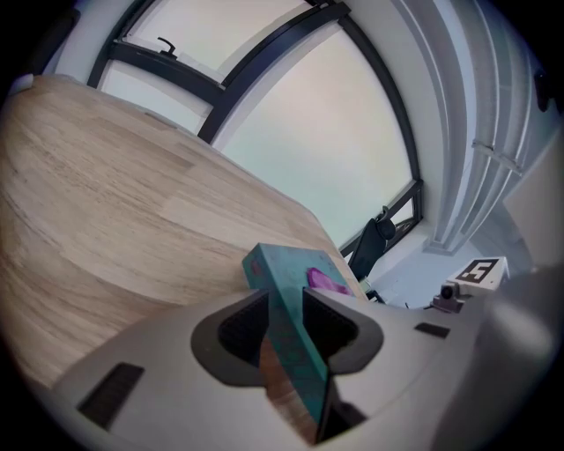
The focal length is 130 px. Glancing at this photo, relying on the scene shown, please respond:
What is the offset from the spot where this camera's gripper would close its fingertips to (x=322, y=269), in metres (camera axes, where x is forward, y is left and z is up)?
(0.037, -0.039, 0.004)

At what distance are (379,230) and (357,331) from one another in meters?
0.988

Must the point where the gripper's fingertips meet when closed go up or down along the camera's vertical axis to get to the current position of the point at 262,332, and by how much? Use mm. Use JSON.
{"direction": "down", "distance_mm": 30}

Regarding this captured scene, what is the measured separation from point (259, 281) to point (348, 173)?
41.24 inches

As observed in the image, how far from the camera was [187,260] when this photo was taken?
0.102 metres

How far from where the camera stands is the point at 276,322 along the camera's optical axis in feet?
0.326

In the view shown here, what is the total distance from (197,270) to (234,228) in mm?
83

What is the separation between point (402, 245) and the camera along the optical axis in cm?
163.0

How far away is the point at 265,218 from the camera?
0.861ft

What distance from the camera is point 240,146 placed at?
26.21 inches

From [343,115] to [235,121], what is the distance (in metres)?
0.634

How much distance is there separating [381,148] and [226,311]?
127.8 cm

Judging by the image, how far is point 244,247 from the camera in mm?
167

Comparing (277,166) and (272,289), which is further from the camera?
(277,166)

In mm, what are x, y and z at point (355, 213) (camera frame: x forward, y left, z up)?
(1200, -711, 124)

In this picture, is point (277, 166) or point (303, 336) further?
point (277, 166)

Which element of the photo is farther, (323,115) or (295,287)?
(323,115)

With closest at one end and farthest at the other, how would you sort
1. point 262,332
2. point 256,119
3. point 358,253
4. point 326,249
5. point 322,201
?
point 262,332 < point 326,249 < point 256,119 < point 358,253 < point 322,201

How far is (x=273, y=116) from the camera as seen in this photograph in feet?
1.953

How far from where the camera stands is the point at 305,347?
0.270 ft

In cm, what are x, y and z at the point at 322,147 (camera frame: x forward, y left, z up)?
(75.4, -25.6, 50.1)

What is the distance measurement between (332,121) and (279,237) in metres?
0.829

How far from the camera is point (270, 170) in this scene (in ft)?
2.600

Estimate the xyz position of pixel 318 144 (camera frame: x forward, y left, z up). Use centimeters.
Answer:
(73.6, -22.3, 51.3)

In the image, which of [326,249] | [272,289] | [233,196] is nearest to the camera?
[272,289]

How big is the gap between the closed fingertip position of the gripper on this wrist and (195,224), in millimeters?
123

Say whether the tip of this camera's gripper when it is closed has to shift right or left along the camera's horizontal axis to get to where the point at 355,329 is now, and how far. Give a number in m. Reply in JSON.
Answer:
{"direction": "right", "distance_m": 0.026}
